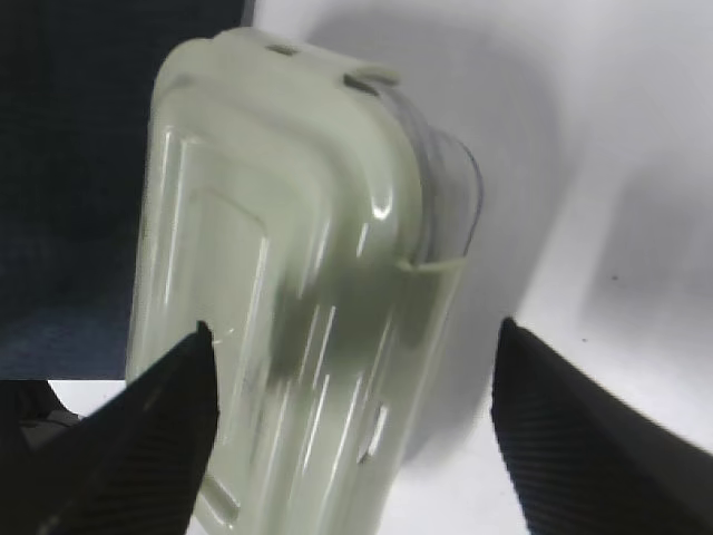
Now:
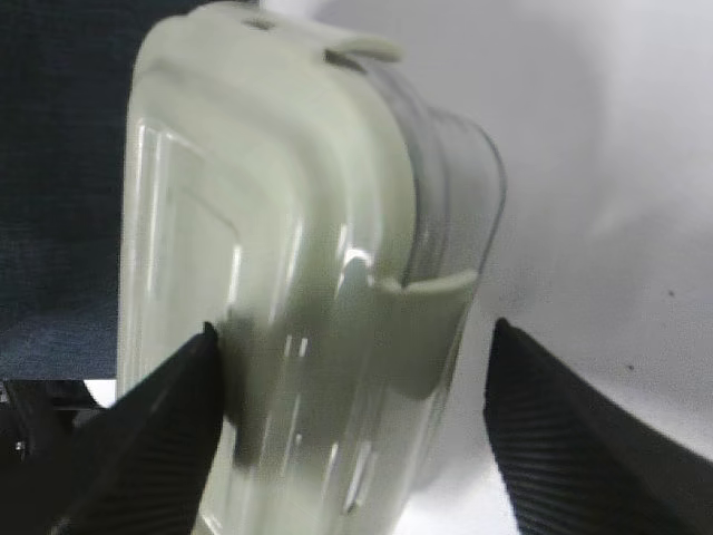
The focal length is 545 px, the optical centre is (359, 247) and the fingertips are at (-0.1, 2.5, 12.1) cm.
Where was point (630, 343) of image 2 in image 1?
[582, 319]
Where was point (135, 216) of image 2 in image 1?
[158, 214]
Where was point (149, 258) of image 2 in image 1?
[170, 253]
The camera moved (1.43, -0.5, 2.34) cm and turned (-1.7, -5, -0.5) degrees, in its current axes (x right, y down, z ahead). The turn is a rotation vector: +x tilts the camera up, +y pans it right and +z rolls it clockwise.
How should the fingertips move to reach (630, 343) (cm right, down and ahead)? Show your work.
Match in image 1: (582, 319)
Lens distortion: small
Without the rotation = (582, 319) rotated by (1.7, 5, 0.5) degrees = (638, 307)
Parallax in y = 307 - 343 = -36 px
Pixels from centre = 307 - 247 = 60 px
Depth = (focal length · move down - pixels from centre · move ahead) / parallax = (545 · (-0.5) - 60 · 2.34) / (-36) = (-272.5 - 140.4) / (-36) = -412.9 / (-36) = 11.5 cm
Right of the camera = (x - centre x) · depth / focal length = (630 - 359) · 11.5 / 545 = 5.7 cm
Down from the camera = (y - centre y) · depth / focal length = (343 - 247) · 11.5 / 545 = 2.0 cm
From the fingertips = (right, down, depth) - fingertips = (5.7, 2.0, 11.5) - (-0.1, 2.5, 12.1) = (5.8, -0.5, -0.6) cm
Between the fingers? no
